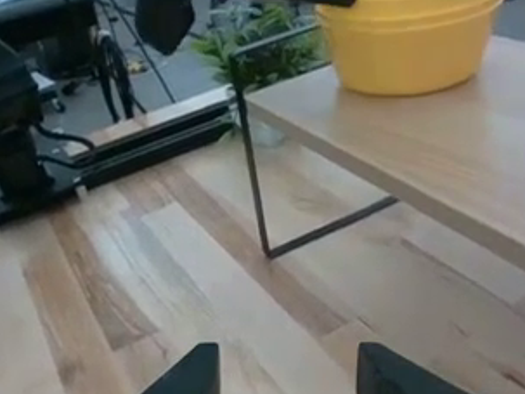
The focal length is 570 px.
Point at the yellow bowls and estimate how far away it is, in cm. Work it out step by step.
Location: (414, 21)
Opposite edges: (323, 28), (491, 28)
Size in the image = 491 - 323 = 168 px
True size: about 10.3 cm
Depth = focal length * true size / size in the image = 570 * 10.3 / 168 = 34.9 cm
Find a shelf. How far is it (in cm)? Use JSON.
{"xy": [510, 143], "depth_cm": 29.6}
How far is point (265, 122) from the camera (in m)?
0.400
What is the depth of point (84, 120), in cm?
261.1
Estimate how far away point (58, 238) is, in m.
0.596
